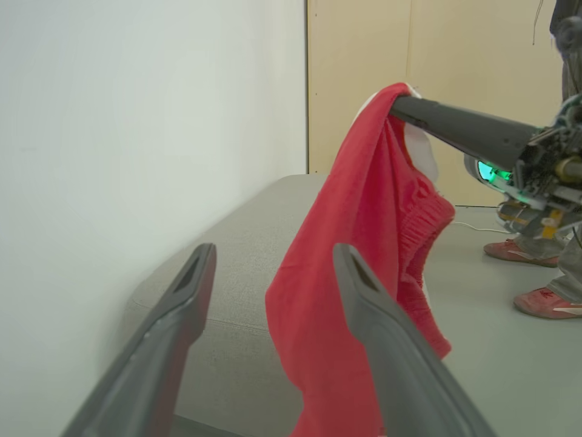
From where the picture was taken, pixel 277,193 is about 109.2 centimeters away.
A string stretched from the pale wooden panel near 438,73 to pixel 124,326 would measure 169.2 centimeters.
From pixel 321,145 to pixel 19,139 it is 151.5 centimeters.
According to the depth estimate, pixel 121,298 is 60.2 centimeters from the camera.
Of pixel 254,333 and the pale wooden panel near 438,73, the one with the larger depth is the pale wooden panel near 438,73.
